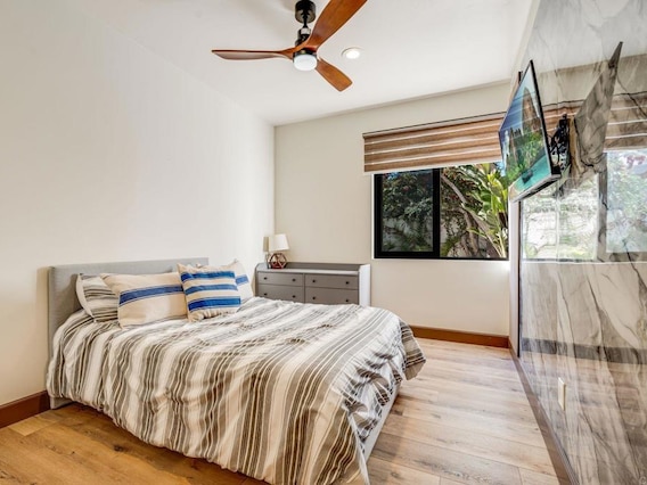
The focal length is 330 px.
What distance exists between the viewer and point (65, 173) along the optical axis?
2.22 meters

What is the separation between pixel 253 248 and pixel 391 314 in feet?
7.26

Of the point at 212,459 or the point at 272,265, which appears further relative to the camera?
the point at 272,265

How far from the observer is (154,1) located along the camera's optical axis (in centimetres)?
219

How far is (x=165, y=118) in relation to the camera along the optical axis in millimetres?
2965

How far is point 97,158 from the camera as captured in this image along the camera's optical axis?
2.42 meters

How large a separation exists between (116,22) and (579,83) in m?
2.94

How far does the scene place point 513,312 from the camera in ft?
10.6

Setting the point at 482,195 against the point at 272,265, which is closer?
the point at 482,195

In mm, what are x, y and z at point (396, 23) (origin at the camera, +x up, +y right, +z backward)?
(1605, 532, -2475)

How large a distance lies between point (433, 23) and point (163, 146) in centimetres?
241

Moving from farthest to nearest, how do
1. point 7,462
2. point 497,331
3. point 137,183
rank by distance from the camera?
point 497,331 → point 137,183 → point 7,462

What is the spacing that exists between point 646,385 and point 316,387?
1007 mm

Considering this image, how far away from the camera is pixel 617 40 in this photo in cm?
105

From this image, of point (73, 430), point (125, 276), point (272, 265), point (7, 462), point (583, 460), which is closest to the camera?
point (583, 460)

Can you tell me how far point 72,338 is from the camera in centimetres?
205

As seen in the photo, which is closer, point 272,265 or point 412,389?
point 412,389

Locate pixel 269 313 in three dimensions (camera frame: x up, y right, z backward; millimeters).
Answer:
(-538, -413, -2510)

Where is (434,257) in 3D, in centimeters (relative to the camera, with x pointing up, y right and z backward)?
(-18, 125, -385)

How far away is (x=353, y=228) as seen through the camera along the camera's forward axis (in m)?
4.16

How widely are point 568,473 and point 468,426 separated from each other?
576 mm

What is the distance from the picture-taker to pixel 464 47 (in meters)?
2.82

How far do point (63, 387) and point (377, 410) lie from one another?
197 cm
